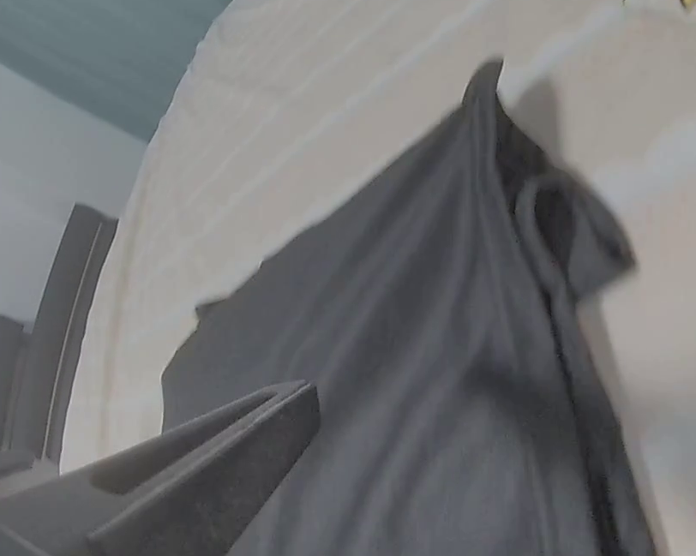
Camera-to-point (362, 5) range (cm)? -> about 34.5 cm
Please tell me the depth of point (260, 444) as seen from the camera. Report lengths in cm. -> about 8.8 cm
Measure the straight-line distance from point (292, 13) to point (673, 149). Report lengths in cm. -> about 54.8 cm
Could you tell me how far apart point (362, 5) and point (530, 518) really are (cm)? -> about 38.2 cm
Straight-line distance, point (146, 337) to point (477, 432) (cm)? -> about 47.8 cm
